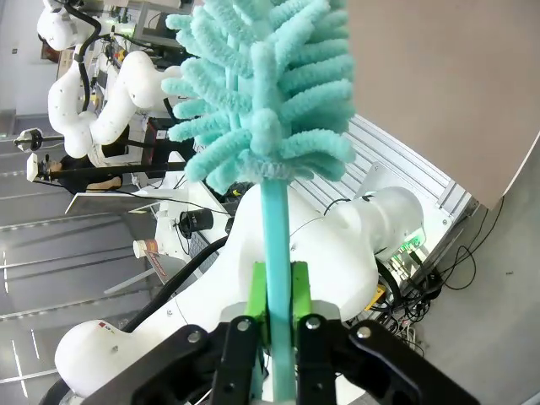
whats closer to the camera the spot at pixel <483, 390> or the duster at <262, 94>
That's the duster at <262, 94>.

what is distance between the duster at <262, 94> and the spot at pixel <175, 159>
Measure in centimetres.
I'd say 126.5 centimeters.

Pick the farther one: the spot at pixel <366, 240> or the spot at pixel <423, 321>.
The spot at pixel <423, 321>, I'd say.

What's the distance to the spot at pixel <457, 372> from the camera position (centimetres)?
Close to 119.9 centimeters.

